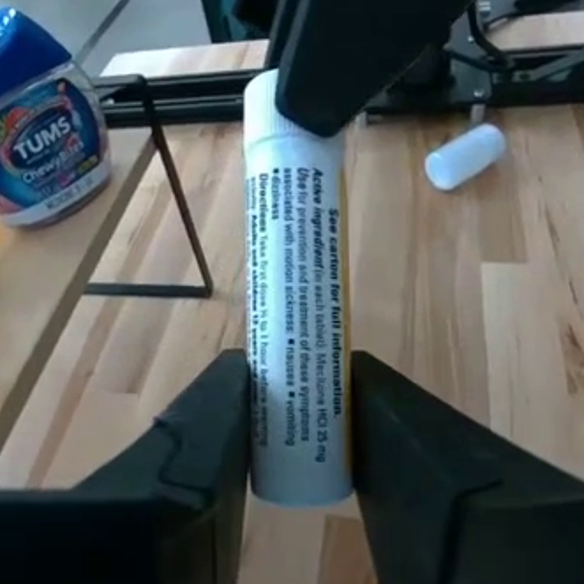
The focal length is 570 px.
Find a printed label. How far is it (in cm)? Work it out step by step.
Position in the image: (36, 142)
Opposite edges: (13, 103), (65, 207)
Size in pixels = √((65 − 13)² + (207 − 103)²) = 116 px
Physical size ≈ 5.6 cm
Distance from the camera = focal length × physical size / size in pixels = 570 × 5.6 / 116 = 27.5 cm
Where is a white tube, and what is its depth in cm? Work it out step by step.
Position in the image: (295, 159)
Opposite edges: (294, 123), (301, 504)
Size in pixels = √((301 − 294)² + (504 − 123)²) = 381 px
Physical size ≈ 6.6 cm
Distance from the camera = focal length × physical size / size in pixels = 570 × 6.6 / 381 = 9.9 cm
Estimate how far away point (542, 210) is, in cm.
43.7
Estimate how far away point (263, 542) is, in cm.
30.9
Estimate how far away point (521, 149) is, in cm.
49.4
